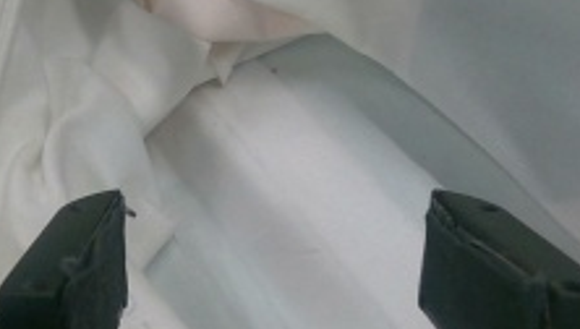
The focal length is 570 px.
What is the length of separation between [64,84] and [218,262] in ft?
0.320

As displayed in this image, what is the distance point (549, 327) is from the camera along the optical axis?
7.2 centimetres

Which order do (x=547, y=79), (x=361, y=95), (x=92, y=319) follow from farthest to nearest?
1. (x=361, y=95)
2. (x=547, y=79)
3. (x=92, y=319)

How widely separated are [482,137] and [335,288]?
8.1 cm

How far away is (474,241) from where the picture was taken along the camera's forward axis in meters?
0.088

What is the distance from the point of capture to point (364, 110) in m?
0.277

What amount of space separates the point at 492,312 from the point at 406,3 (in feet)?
0.590

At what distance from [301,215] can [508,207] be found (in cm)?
8.2

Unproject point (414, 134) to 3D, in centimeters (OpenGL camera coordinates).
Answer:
(5.5, 1.3, -26.8)

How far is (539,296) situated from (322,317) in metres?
0.150

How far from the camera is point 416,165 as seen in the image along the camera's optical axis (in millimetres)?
258

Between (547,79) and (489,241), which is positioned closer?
(489,241)

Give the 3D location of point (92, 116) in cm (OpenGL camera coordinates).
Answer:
(-7.6, 1.9, -21.2)

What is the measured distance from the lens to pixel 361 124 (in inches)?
10.73

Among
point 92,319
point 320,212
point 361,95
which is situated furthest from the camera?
point 361,95

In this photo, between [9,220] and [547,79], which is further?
[547,79]

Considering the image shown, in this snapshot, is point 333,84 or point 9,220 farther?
point 333,84

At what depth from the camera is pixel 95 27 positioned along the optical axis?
0.265 meters

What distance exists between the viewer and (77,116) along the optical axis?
208mm

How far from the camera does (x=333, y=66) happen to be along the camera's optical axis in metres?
0.293

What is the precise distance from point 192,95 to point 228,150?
0.041m

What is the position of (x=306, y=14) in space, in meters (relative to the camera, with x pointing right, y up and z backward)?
(0.006, 0.064, -0.248)

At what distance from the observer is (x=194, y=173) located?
26.0cm
